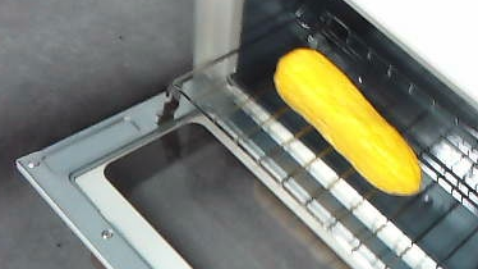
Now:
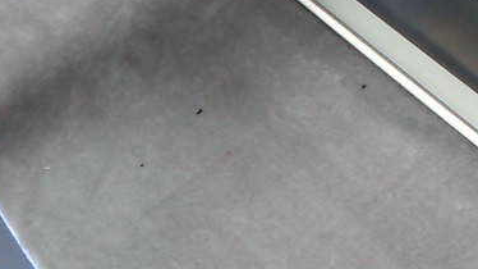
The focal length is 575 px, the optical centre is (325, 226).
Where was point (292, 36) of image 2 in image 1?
[215, 145]
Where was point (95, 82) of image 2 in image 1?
[14, 159]
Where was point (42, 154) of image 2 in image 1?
out of view
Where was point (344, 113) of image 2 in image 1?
[261, 217]
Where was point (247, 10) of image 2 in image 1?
[174, 116]
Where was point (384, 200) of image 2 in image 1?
out of view
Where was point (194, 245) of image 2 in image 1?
out of view
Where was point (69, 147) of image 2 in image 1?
out of view
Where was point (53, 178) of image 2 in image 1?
out of view
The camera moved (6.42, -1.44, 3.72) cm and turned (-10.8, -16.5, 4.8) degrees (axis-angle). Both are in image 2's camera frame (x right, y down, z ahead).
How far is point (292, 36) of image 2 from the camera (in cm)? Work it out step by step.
Same point in image 1: (215, 145)
Lens distortion: small
Without the rotation = (215, 145) rotated by (10.8, 16.5, -4.8) degrees = (370, 35)
Parallax in x = 370 - 292 = 78 px
Pixels from centre = 370 - 325 = 45 px
Depth = (focal length * move right - pixels from centre * move ahead) / parallax = (575 * 6.42 - 45 * 3.72) / 78 = (3691.5 - 167.4) / 78 = 3524.1 / 78 = 45.2 cm
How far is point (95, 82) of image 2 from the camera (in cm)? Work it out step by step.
Same point in image 1: (14, 159)
Lens distortion: small
Without the rotation = (14, 159) rotated by (10.8, 16.5, -4.8) degrees = (189, 76)
Parallax in x = 189 - 95 = 94 px
Pixels from centre = 189 - 325 = -136 px
Depth = (focal length * move right - pixels from centre * move ahead) / parallax = (575 * 6.42 - (-136) * 3.72) / 94 = (3691.5 - (-505.92)) / 94 = 4197.42 / 94 = 44.7 cm
